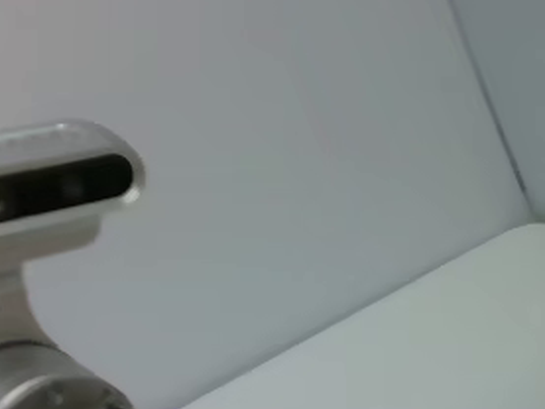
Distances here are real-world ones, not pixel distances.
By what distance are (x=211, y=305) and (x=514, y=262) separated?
9.33 inches

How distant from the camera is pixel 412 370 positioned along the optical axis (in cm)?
78.3

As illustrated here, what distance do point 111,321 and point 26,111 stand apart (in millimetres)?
164

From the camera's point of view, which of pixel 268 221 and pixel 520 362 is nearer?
pixel 520 362

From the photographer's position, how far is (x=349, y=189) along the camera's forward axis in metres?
0.96

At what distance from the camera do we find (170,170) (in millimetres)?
909

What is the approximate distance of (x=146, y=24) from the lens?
2.933ft

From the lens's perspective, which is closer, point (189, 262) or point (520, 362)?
point (520, 362)

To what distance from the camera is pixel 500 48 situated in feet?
3.04

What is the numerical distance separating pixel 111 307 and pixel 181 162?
120 millimetres

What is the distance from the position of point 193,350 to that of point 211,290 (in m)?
0.05

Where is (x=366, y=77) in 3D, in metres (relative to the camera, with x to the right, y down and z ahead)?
(0.075, -0.102, 0.954)

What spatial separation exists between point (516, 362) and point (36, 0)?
41.9cm

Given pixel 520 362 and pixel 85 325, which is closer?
pixel 520 362

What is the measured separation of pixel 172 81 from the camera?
0.90 m

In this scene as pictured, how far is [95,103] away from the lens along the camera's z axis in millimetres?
888

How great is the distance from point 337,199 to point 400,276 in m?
0.09

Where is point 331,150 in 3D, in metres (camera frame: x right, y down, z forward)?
(0.047, -0.043, 0.949)

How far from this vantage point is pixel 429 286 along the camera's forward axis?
37.20 inches

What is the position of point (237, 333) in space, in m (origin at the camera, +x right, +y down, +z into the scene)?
(-0.028, 0.101, 0.937)

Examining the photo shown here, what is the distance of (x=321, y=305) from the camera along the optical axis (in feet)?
3.14
